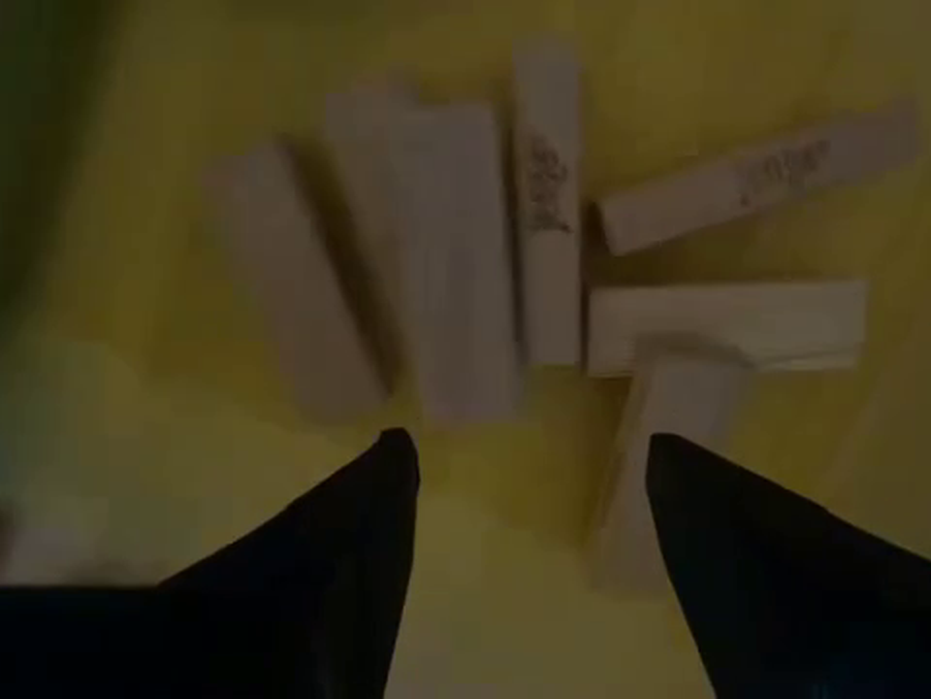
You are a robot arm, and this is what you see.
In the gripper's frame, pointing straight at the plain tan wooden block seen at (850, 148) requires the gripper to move up.
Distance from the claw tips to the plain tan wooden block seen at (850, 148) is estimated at 11cm.
